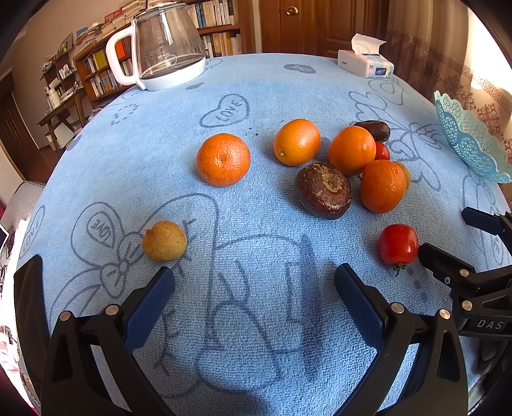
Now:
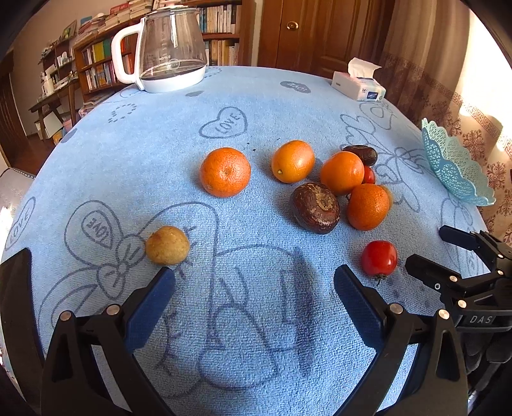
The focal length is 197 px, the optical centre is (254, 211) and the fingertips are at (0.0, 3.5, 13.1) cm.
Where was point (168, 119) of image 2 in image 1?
[169, 114]
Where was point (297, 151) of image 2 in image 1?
[299, 129]
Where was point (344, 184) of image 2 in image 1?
[354, 161]
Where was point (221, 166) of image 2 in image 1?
[216, 153]
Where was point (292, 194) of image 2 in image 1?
[296, 177]
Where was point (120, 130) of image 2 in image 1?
[122, 131]
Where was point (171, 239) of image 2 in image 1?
[165, 234]
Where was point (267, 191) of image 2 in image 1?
[271, 176]
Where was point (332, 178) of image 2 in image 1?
[340, 156]
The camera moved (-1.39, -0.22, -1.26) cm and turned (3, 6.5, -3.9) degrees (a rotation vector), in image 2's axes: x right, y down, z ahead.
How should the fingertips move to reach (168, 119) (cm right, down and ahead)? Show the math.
Match in image 1: (169, 114)
Lens distortion: significant, but it mostly cancels in the depth
Without the rotation = (169, 114) rotated by (-3, -6.5, 3.9) degrees = (150, 115)
Shift in x = 150 - 168 = -18 px
Pixels from centre = 150 - 254 = -104 px
Depth = (focal length · move right - pixels from centre · move ahead) / shift = (197 · (-1.39) - (-104) · (-1.26)) / (-18) = (-273.83 - 131.04) / (-18) = -404.87 / (-18) = 22.5 cm
Right of the camera ≈ -11.4 cm
Down from the camera ≈ -12.2 cm
From the fingertips = (right, down, depth) - fingertips = (-11.4, -12.2, 22.5) - (0.0, 3.5, 13.1) = (-11.4, -15.7, 9.4) cm
If I closed now, would that point be between the fingertips? no
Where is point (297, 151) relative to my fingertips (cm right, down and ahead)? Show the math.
Match in image 1: (299, 129)
Lens distortion: too large to triangulate
Estimated depth ≈ 15.7 cm
Right of the camera ≈ 3.6 cm
Down from the camera ≈ -5.0 cm
From the fingertips = (right, down, depth) - fingertips = (3.6, -5.0, 15.7) - (0.0, 3.5, 13.1) = (3.6, -8.5, 2.6) cm
If I closed now, would that point be between the fingertips? no
